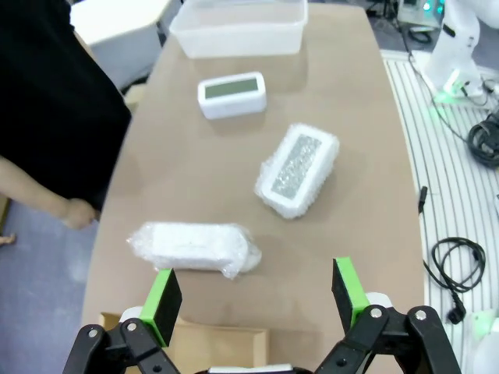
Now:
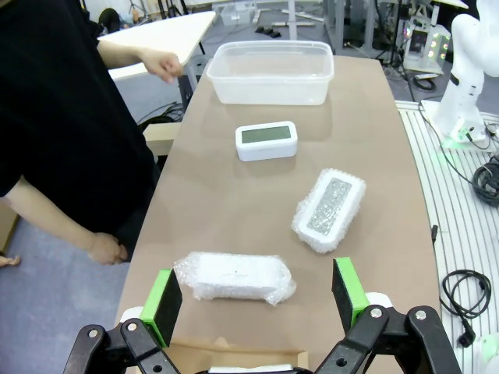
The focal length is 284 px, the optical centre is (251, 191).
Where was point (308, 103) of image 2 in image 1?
[281, 53]
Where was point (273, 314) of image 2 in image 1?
[237, 285]
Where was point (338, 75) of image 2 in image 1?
[317, 24]
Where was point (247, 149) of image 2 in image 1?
[211, 105]
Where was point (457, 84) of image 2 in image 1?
[453, 36]
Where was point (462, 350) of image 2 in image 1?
[452, 326]
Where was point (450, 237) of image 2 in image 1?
[441, 200]
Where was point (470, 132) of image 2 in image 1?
[465, 86]
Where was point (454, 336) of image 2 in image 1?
[444, 311]
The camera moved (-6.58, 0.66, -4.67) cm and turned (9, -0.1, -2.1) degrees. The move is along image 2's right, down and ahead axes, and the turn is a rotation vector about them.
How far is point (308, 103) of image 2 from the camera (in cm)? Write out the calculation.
Match in image 1: (281, 53)
Lens distortion: too large to triangulate
Estimated depth ~ 71.9 cm
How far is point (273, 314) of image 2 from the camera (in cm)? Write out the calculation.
Match in image 1: (237, 285)
Lens distortion: too large to triangulate
Estimated depth ~ 44.7 cm
